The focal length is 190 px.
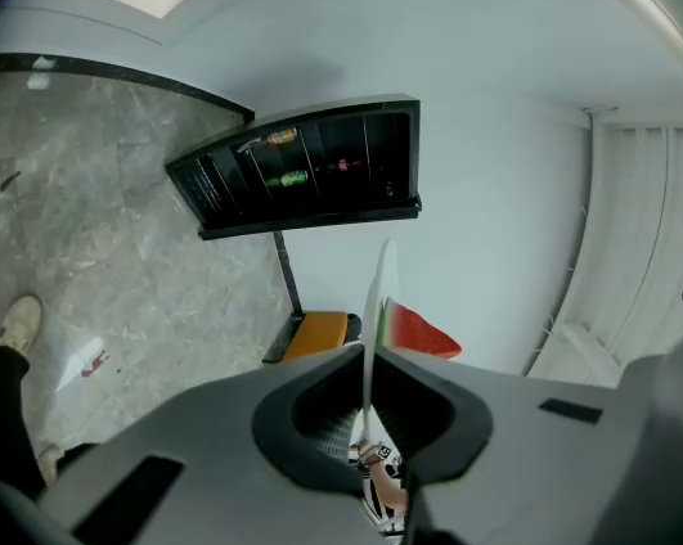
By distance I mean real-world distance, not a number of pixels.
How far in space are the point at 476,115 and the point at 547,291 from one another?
1.617 m

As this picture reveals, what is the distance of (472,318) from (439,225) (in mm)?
954

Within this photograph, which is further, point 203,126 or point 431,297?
point 431,297

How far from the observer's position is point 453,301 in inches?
57.04

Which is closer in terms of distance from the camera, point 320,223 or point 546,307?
point 320,223

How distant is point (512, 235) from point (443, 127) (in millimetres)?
914

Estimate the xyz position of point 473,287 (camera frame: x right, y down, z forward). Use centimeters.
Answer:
(105.2, 13.9, 134.4)

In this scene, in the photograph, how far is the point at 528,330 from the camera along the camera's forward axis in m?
1.438

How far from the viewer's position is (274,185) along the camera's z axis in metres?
0.855

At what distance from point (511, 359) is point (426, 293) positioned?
5.038 feet

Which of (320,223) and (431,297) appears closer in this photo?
(320,223)

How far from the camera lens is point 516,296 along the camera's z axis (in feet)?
4.230

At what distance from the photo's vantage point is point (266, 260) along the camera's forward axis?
1.480 meters

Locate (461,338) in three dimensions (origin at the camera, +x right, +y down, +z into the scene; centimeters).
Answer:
(113.9, 67.4, 164.2)

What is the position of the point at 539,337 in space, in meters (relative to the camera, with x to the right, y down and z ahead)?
(2.108, 0.783, 1.445)

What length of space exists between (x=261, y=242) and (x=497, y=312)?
2.068 m

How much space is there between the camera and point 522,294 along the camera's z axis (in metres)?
1.268

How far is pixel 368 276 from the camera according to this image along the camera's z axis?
4.967ft

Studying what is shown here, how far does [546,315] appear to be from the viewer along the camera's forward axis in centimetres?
130.6

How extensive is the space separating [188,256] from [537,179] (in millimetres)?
2137

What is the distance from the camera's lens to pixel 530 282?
1.195m
